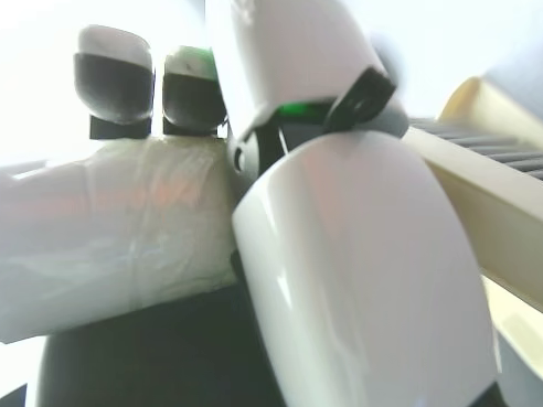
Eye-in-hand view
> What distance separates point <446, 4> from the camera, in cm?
17.1
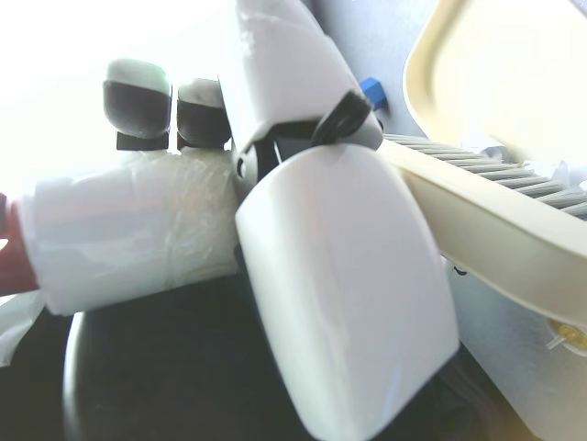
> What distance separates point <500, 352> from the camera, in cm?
41.2
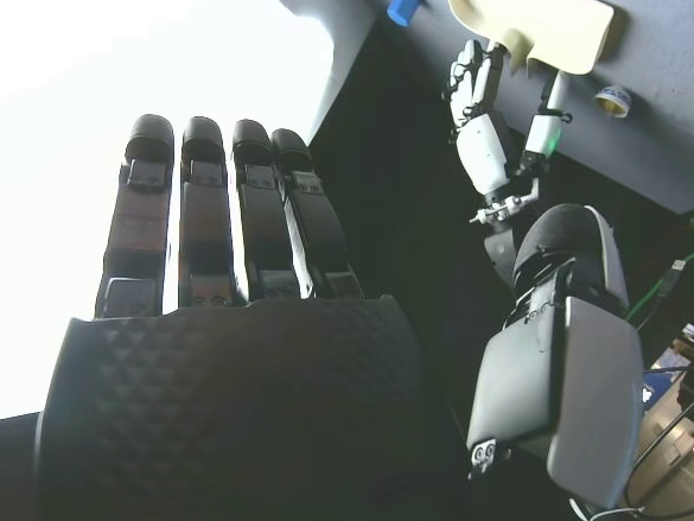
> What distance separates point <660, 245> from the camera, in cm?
73.6
